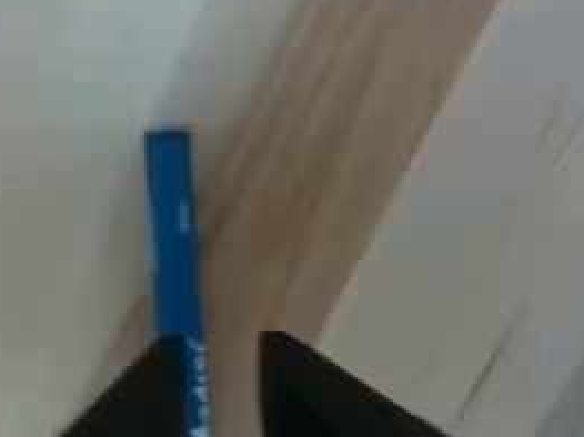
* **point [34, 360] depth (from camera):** 0.13 m.
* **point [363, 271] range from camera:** 0.13 m.
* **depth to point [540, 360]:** 0.14 m.
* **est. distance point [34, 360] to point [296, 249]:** 0.05 m.
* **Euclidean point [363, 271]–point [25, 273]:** 0.06 m.
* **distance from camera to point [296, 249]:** 0.13 m.
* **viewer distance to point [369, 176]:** 0.13 m.
